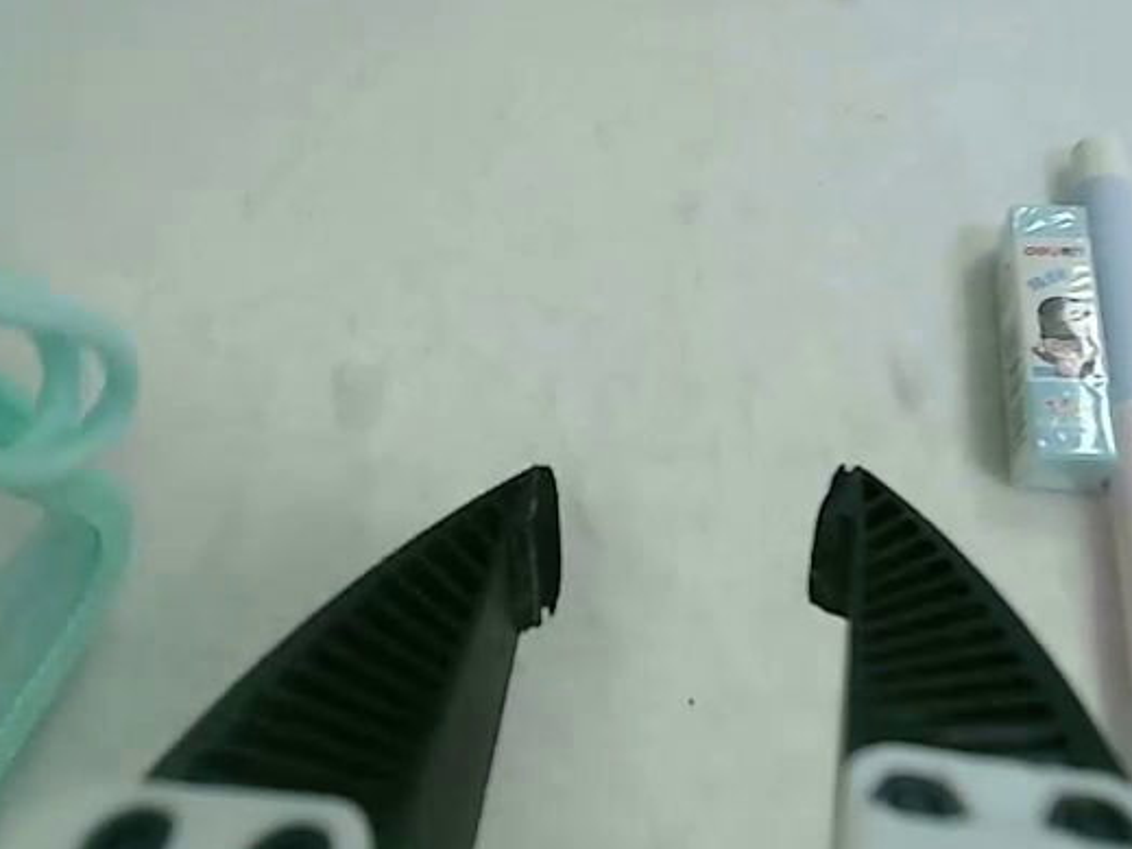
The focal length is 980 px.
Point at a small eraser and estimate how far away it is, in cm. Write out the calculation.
Location: (1048, 287)
Edge pixels: (1042, 206), (1065, 489)
Apparent size = sqrt((1065 - 1042)**2 + (489 - 206)**2) = 284 px
Actual size ~ 6.1 cm
Distance = focal length * actual size / apparent size = 980 * 6.1 / 284 = 21.0 cm
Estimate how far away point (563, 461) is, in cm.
21.6
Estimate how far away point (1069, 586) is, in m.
0.19
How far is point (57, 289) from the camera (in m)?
0.25
